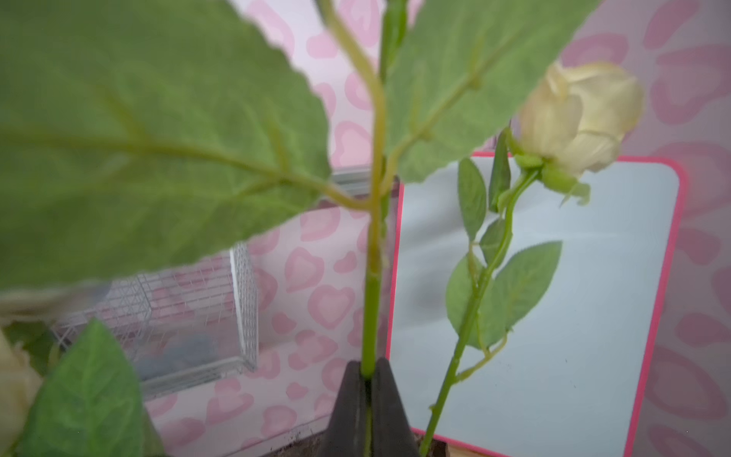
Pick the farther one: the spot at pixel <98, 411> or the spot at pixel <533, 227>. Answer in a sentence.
Measured from the camera, the farther of the spot at pixel <98, 411> and the spot at pixel <533, 227> is the spot at pixel <533, 227>.
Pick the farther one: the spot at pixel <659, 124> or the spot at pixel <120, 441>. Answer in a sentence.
Measured from the camera, the farther of the spot at pixel <659, 124> and the spot at pixel <120, 441> is the spot at pixel <659, 124>.
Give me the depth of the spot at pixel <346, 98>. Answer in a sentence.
Along the camera's viewing axis, the spot at pixel <346, 98> is 34.5 centimetres out.
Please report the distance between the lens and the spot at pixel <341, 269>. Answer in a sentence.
The range from the camera to the spot at pixel <341, 269> is 39.3 centimetres.
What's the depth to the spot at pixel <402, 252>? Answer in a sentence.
The camera's distance to the spot at pixel <402, 252> comes out to 35.1 centimetres.
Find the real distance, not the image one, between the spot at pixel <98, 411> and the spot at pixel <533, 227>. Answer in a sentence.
The spot at pixel <98, 411> and the spot at pixel <533, 227> sit about 36.7 centimetres from each other.
